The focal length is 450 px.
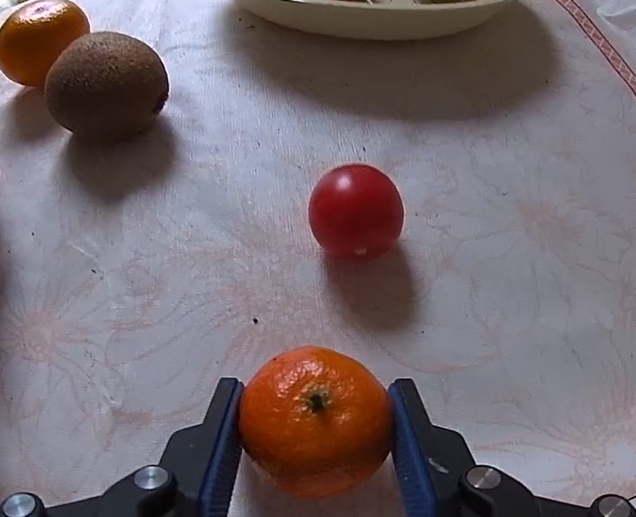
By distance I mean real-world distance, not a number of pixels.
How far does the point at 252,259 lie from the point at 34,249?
0.309 feet

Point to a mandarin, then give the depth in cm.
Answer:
(314, 421), 9.5 cm

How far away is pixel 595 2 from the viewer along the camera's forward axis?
0.820 ft

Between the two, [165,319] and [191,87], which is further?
[191,87]

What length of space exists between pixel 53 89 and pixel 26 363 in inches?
4.57

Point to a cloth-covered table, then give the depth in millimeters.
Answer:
[568, 186], 169 millimeters

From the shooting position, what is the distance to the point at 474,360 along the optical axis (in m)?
0.135

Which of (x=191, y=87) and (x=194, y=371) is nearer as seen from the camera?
(x=194, y=371)

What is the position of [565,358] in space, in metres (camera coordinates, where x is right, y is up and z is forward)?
(0.084, -0.033, 0.134)

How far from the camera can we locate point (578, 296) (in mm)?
145

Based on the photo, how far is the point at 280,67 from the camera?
8.07 inches

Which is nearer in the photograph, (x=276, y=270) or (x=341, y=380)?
(x=341, y=380)

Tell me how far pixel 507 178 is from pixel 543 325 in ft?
0.207

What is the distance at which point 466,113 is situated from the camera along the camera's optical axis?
18.9 centimetres

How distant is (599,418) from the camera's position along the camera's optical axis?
0.122 m

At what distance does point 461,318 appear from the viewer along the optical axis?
142 mm

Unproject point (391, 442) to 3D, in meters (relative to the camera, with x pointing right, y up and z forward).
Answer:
(0.018, -0.044, 0.102)

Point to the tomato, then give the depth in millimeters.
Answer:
(356,210), 135 millimeters

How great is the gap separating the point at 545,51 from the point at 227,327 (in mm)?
227

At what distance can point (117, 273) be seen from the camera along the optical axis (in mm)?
153
